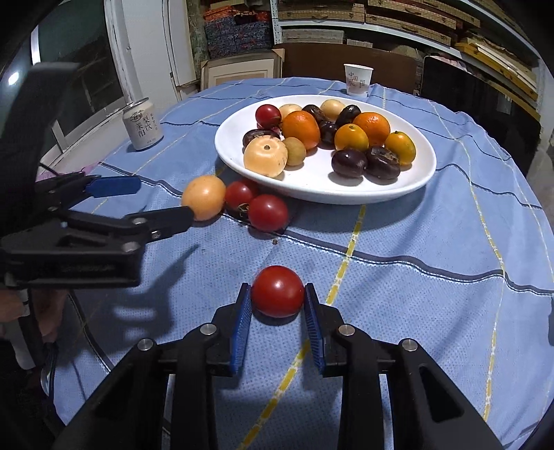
What's the 3D distance the bench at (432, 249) to the small round red cherry tomato at (277, 291) (cm)? Leave out the unit.
13.4

What's the grasp width for the small round red cherry tomato (cm)? Leave out the unit.
3.0

Estimate the distance from the camera to the bench. I need it in cm. Leave out the unit.
14.3

